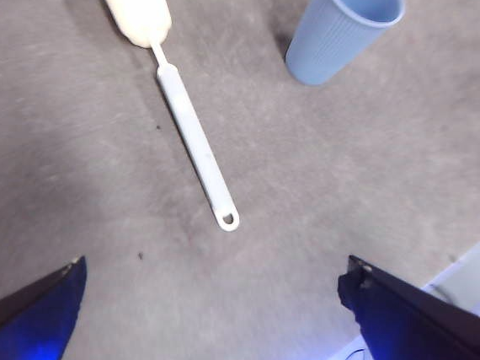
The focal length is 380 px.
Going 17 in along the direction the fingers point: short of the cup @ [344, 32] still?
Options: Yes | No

No

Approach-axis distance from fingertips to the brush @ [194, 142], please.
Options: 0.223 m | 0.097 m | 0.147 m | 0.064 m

0.223 m

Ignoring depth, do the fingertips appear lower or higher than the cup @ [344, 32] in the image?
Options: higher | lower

lower

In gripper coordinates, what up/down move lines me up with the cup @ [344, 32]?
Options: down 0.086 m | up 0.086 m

up 0.086 m

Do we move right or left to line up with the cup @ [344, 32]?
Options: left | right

right

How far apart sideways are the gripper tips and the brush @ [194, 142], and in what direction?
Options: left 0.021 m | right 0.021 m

left 0.021 m

